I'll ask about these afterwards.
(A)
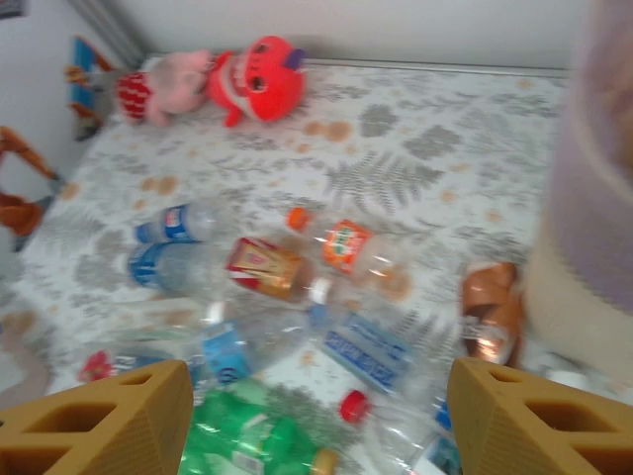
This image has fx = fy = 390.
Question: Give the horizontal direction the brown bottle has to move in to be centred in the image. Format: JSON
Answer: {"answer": "left"}

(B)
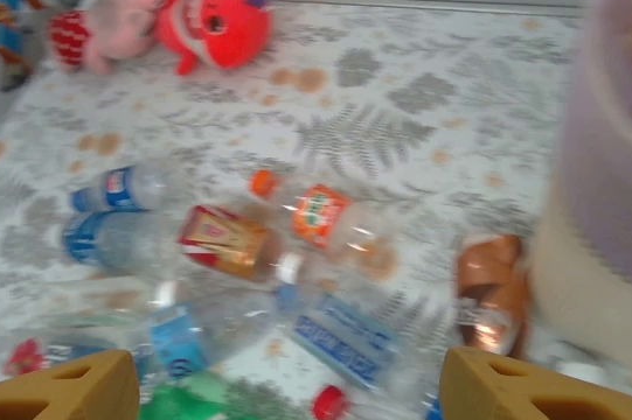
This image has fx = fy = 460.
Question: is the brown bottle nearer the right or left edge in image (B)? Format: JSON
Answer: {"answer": "right"}

